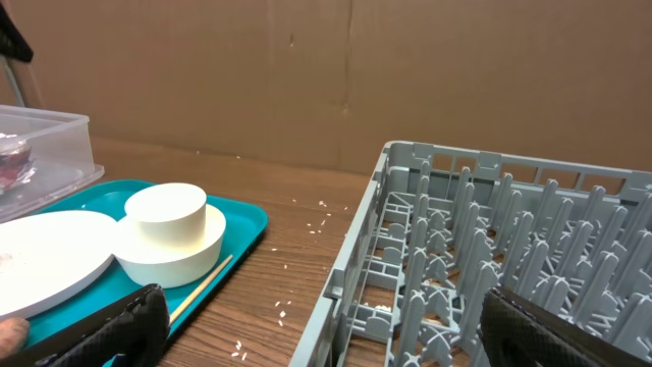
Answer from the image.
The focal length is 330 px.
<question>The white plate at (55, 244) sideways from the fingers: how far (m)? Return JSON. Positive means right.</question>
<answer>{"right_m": -0.324}</answer>
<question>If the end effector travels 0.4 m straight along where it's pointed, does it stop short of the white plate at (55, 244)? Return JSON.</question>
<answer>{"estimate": false}</answer>
